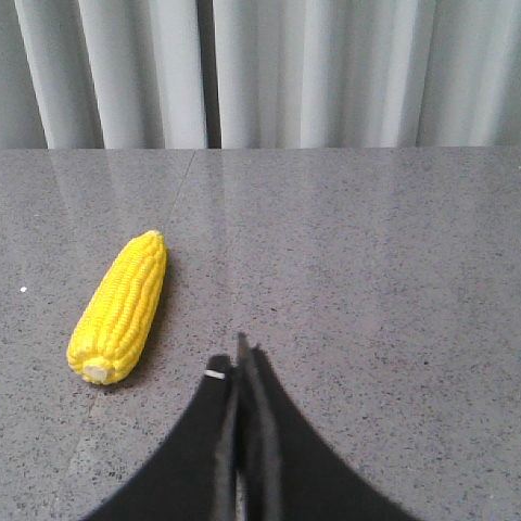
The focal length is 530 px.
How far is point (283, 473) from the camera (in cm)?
7.0
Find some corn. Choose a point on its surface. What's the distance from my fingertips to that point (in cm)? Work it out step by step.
Where the fingertips would meet: at (243, 394), depth ≈ 11.7 cm
Corn: at (109, 337), depth ≈ 37.0 cm
Ahead = object depth - fingertip depth = 37.0 - 11.7 = 25.3 cm
Right of the fingertips ≈ -8.7 cm
Down from the fingertips ≈ 3.0 cm
Distance = sqrt(ahead^2 + right^2 + down^2) = sqrt(25.3^2 + (-8.7)^2 + 3.0^2) = 26.9 cm
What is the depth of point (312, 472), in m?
0.070
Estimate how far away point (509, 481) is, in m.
0.314
